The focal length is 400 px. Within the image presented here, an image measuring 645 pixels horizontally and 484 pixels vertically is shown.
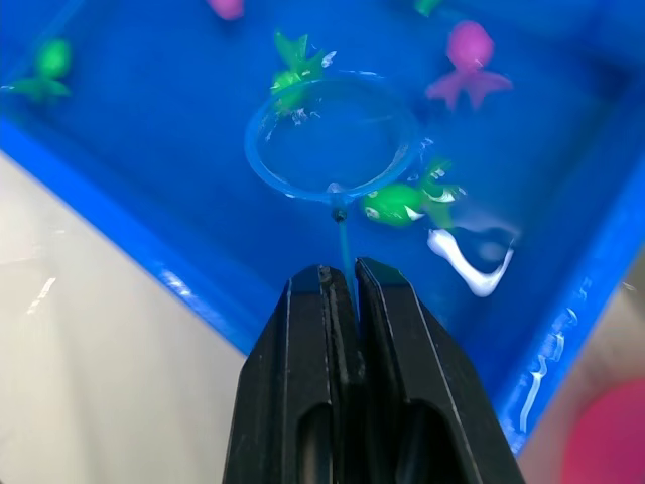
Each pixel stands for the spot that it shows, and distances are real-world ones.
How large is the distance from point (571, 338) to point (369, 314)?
61mm

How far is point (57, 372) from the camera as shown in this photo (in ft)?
0.693

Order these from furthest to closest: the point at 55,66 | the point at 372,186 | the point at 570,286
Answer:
the point at 55,66 > the point at 372,186 > the point at 570,286

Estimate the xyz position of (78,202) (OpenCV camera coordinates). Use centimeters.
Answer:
(-8.6, -1.3, 13.8)

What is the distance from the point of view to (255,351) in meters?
0.066

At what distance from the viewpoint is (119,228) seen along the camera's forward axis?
13.3cm

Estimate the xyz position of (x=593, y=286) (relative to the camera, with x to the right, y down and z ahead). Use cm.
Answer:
(7.0, 1.2, 10.1)

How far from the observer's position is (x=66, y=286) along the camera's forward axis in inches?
8.74

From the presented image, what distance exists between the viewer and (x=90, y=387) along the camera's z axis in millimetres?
205

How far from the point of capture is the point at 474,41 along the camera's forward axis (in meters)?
0.163

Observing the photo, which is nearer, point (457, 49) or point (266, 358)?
point (266, 358)

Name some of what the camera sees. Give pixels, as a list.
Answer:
- net (333, 140)

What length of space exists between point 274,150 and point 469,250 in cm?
9.0

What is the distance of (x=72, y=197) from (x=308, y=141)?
0.092 meters

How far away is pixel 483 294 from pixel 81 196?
5.94 inches

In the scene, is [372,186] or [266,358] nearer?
[266,358]

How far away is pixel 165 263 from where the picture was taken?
0.125 meters

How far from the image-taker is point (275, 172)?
0.535ft
